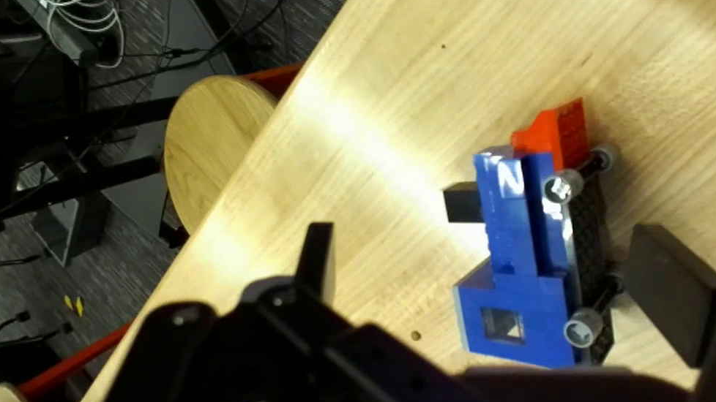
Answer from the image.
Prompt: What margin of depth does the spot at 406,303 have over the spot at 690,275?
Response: 20.0 cm

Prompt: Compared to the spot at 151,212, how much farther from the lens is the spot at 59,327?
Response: 111.1 cm

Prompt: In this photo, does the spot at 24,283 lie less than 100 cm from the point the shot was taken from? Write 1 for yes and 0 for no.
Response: 0

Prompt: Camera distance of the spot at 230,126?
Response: 82.4 cm

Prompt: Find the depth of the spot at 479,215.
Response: 23.7 cm

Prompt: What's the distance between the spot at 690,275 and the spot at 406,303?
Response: 21.1 cm

